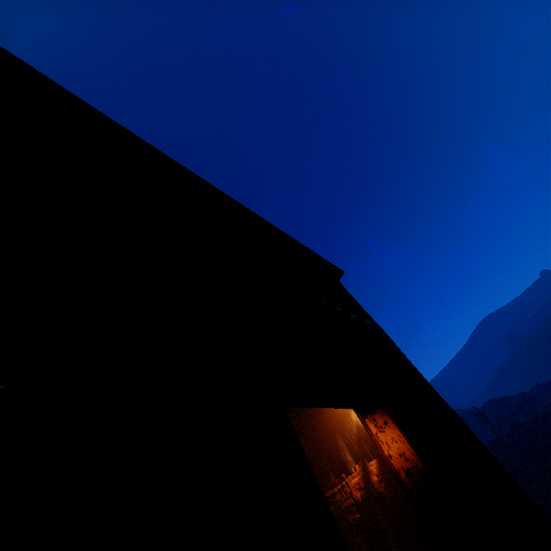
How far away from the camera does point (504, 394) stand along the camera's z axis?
65625 mm

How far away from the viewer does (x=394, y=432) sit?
8.73 ft

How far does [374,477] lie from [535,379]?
78.3 m

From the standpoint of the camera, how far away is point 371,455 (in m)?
5.57

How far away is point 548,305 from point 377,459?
10162cm

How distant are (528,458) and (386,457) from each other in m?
26.7

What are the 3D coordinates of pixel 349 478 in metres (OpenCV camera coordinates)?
(1.54, 4.19, 5.69)

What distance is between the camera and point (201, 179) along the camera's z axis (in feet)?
15.6

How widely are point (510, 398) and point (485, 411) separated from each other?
160 inches

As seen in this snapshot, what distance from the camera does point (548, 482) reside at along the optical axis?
1720 cm

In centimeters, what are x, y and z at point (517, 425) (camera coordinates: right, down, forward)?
(2214, 1373, 2517)

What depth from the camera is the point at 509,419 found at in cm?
3478

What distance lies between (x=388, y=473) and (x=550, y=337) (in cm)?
7796

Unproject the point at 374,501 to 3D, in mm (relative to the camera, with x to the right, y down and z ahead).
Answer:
(1888, 4329, 5277)

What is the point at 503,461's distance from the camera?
810 inches

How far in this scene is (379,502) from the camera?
17.1ft

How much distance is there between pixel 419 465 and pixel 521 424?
33.3 meters

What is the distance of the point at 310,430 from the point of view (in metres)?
6.65
